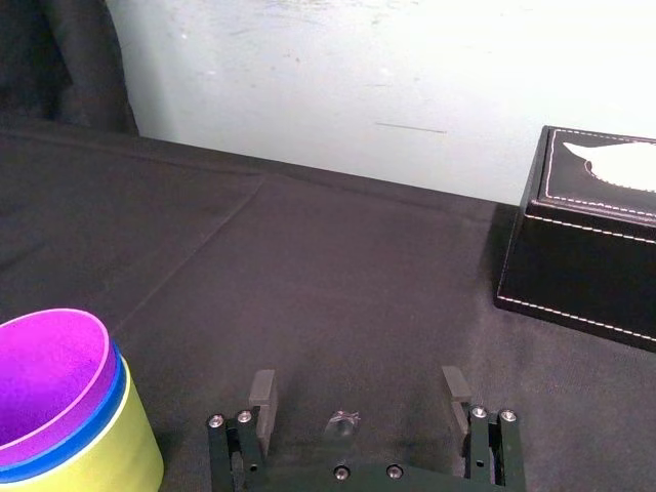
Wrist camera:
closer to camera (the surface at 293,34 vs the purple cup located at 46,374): the purple cup located at 46,374
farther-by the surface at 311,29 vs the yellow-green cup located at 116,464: 19.1 inches
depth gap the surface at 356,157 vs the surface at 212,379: 19.3 inches
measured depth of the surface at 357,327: 11.7 inches
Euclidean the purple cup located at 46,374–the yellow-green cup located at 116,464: 2.2 inches
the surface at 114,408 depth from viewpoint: 6.4 inches
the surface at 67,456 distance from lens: 5.8 inches
